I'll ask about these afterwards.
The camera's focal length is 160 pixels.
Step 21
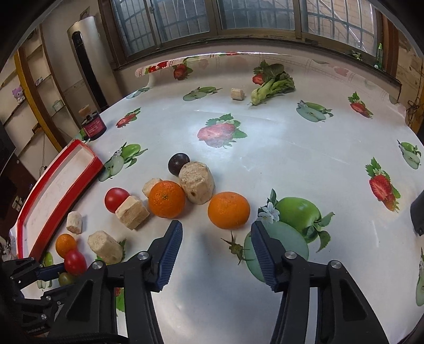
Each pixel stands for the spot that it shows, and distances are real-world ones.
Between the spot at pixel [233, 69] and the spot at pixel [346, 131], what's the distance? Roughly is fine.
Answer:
Approximately 334mm.
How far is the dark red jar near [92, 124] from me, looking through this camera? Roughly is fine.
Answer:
Approximately 300mm.
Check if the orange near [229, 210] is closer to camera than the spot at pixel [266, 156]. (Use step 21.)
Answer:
Yes.
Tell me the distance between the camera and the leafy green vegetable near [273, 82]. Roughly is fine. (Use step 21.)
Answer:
Approximately 297mm.
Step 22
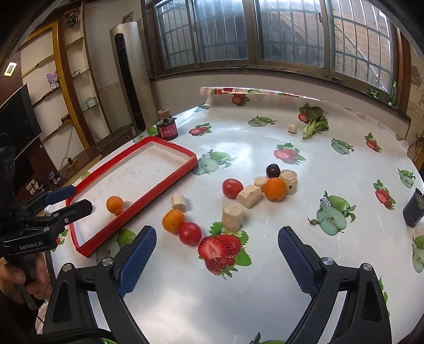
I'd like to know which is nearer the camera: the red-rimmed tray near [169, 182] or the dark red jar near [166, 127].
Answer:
The red-rimmed tray.
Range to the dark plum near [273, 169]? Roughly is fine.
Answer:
Approximately 282mm.
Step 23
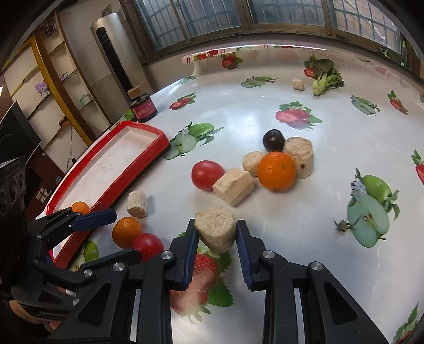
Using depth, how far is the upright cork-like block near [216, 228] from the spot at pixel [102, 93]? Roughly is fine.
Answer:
Approximately 2321mm.
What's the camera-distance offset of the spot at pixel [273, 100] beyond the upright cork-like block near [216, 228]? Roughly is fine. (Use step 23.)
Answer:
Approximately 161mm.
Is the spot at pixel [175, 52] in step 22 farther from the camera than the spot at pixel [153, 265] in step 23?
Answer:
Yes.
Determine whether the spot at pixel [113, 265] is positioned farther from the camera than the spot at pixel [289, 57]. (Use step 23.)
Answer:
No.
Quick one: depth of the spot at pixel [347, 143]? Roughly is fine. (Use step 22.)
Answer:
Approximately 369mm.
